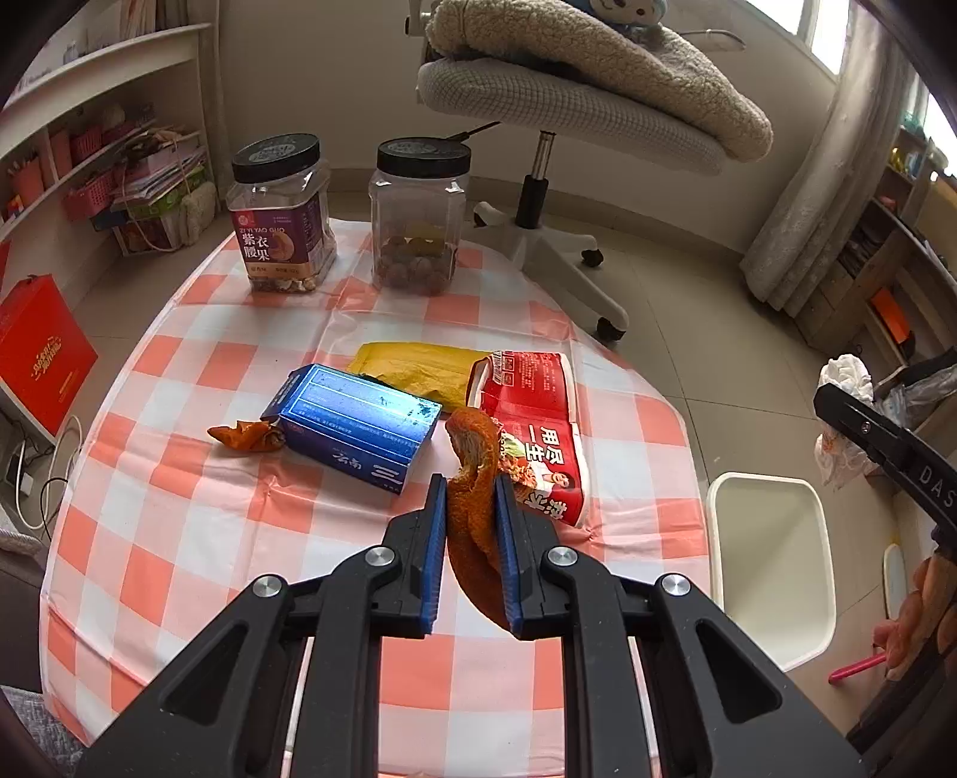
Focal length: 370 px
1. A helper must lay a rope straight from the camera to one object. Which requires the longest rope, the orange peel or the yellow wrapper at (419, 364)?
the yellow wrapper
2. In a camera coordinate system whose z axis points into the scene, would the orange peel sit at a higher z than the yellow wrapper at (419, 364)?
no
